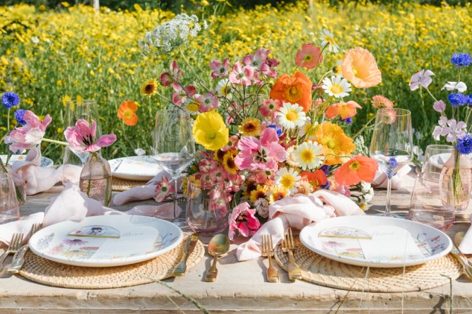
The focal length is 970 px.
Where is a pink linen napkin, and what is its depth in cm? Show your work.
Pixel: (297, 216)
Endpoints: (237, 247), (347, 197)
Size in pixels = √((347 − 237)² + (247 − 197)²) = 121 px
Real size ≈ 23.1 cm
Depth = focal length × real size / size in pixels = 970 × 23.1 / 121 = 185.2 cm
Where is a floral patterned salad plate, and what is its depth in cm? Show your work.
Pixel: (105, 240)
Endpoints: (28, 245), (180, 236)
Size in pixels = √((180 − 28)² + (245 − 236)²) = 152 px
Real size ≈ 27.9 cm
Depth = focal length × real size / size in pixels = 970 × 27.9 / 152 = 178.0 cm
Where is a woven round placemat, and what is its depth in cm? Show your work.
Pixel: (372, 276)
Endpoints: (280, 266), (457, 277)
Size in pixels = √((457 − 280)² + (277 − 266)²) = 177 px
Real size ≈ 30.5 cm
Depth = focal length × real size / size in pixels = 970 × 30.5 / 177 = 167.1 cm
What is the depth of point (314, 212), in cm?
184.9
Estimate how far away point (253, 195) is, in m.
1.859
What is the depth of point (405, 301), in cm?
160.4
